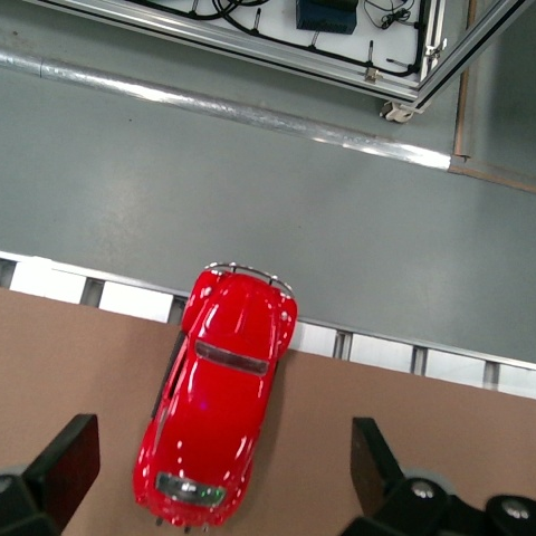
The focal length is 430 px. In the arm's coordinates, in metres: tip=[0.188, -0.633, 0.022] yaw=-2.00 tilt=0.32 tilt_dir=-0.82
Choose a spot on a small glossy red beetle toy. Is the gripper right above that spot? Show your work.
Small glossy red beetle toy: at (219, 396)
Going straight down, the gripper lands at: (229, 427)
Offset right in the image ≈ -0.005 m
Offset up in the image ≈ 0.012 m
Image right, in the arm's axes = (cos(yaw), sin(yaw)) = (cos(-2.00), sin(-2.00)) = (-0.416, -0.909)
Image up, in the arm's axes = (-sin(yaw), cos(yaw)) = (0.909, -0.416)
Move = offset right * image right + offset up * image up = -0.005 * (-0.416, -0.909) + 0.012 * (0.909, -0.416) = (0.013, 0.000) m
Target = tip + move = (0.188, -0.633) + (0.013, 0.000) = (0.201, -0.633) m
Distance to move = sqrt(0.013^2 + 0.000^2) = 0.013 m
Lined up (within 0.02 m)? 0.013 < 0.02, so yes
